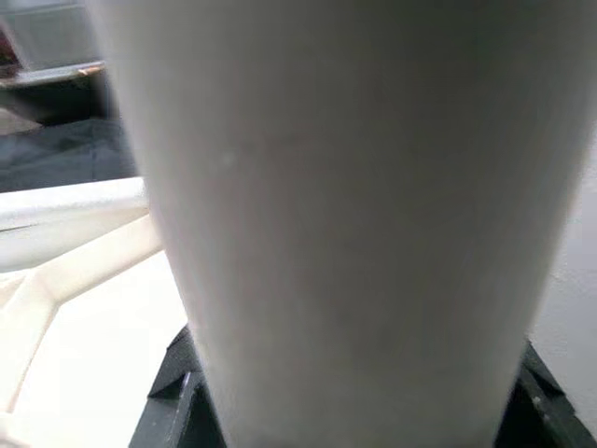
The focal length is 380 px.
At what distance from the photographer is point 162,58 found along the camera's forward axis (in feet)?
0.132

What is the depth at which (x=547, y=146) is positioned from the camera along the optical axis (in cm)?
4.2

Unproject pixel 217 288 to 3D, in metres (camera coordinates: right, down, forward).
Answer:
(-0.011, 0.009, 0.052)

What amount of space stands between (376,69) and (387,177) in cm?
1.1

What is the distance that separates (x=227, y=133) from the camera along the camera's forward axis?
0.041m

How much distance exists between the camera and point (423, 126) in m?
0.038

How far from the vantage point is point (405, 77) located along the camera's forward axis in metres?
0.037

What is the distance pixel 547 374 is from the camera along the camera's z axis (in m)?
0.064

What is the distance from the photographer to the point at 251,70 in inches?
1.49

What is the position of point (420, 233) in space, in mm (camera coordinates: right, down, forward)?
(14, 2, 43)

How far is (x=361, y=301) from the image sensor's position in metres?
0.048

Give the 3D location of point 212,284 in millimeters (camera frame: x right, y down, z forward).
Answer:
(-12, 9, 52)

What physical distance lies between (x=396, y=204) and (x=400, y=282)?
0.010 metres

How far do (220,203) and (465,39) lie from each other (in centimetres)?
3.1

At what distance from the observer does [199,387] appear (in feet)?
0.205

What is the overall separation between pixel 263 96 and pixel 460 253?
0.029 meters
